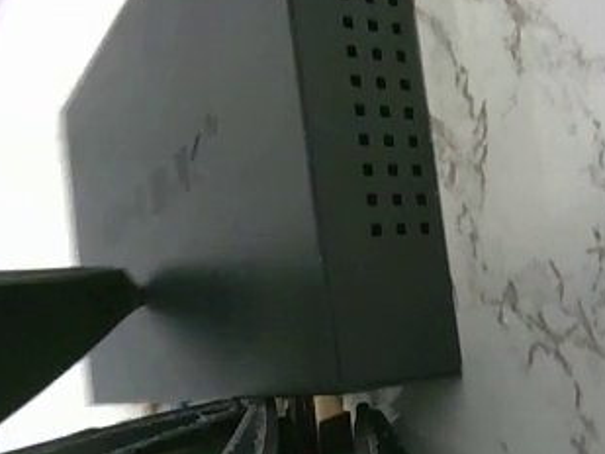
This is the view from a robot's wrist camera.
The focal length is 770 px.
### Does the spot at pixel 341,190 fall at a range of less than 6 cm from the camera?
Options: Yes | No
No

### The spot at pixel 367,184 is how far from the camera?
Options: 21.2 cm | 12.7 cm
12.7 cm

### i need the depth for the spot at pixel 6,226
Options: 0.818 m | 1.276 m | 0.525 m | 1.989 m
0.525 m

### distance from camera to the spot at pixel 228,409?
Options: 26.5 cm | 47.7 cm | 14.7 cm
14.7 cm

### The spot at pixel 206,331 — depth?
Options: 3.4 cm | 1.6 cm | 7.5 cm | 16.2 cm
16.2 cm

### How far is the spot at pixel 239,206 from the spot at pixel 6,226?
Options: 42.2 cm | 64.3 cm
42.2 cm

